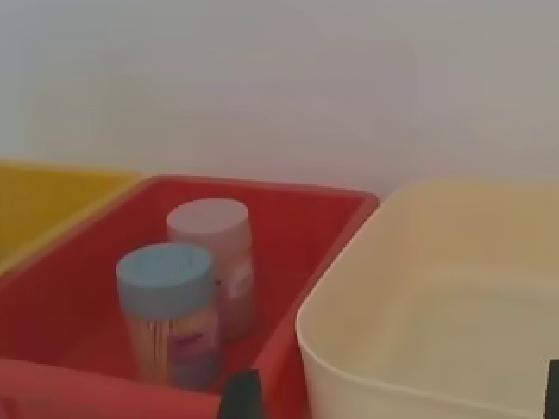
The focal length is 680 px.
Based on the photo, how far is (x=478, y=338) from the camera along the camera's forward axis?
434 millimetres

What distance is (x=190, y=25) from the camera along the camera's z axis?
1.903ft

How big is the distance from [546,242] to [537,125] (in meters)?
0.087

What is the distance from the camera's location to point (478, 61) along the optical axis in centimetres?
48.4

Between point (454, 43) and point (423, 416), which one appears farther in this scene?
point (454, 43)

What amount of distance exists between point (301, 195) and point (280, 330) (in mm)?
169

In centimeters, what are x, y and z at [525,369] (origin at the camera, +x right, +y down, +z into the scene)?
(15.3, 10.0, 40.4)

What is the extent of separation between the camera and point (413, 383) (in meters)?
0.403

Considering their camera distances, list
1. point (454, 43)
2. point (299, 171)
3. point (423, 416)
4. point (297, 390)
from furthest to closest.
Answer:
point (299, 171), point (454, 43), point (297, 390), point (423, 416)

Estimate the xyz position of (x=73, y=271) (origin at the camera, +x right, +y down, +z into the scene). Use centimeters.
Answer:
(-12.9, 4.0, 45.0)

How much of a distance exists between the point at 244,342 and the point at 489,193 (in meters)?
0.203

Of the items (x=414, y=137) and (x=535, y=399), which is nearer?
(x=535, y=399)

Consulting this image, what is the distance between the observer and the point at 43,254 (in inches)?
16.89

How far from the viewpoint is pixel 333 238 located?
501mm

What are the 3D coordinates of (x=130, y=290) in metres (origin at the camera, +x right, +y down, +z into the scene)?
(-0.076, 0.042, 0.362)

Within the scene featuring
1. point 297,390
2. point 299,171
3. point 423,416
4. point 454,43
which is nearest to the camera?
point 423,416

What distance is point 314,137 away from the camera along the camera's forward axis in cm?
57.4

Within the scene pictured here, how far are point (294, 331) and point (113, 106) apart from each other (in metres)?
0.380

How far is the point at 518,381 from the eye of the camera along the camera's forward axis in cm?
39.6

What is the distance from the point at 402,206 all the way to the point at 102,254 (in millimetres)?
207

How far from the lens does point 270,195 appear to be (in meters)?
0.513

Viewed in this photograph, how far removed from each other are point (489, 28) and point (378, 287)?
20.1cm

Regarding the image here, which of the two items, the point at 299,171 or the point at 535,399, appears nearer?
the point at 535,399
